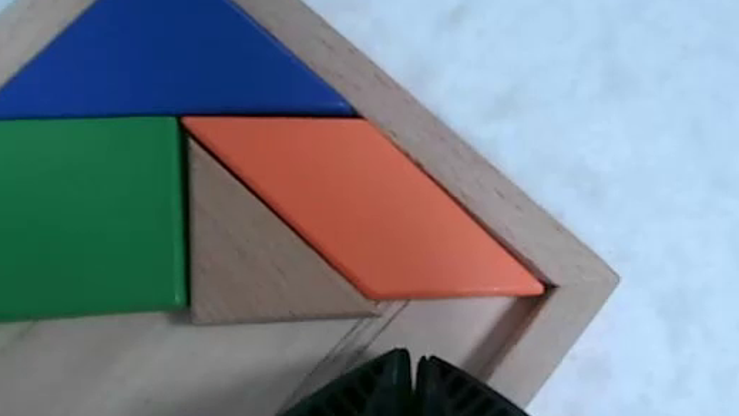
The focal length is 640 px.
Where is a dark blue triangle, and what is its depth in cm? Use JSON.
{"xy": [155, 43], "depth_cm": 11.5}
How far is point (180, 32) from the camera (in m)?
0.116
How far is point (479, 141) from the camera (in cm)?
13.0
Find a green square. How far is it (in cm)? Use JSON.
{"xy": [69, 215], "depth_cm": 10.9}
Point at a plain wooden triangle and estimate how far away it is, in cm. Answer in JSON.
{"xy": [247, 272], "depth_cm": 11.5}
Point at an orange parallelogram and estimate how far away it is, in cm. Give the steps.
Position in the image: (363, 210)
Edge pixels: (319, 251), (406, 158)
Apparent size = √((406 − 319)² + (251 − 158)²) = 127 px
Physical size ≈ 2.4 cm
Distance = focal length × physical size ÷ apparent size = 640 × 2.4 ÷ 127 = 12.1 cm
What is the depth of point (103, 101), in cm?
11.3
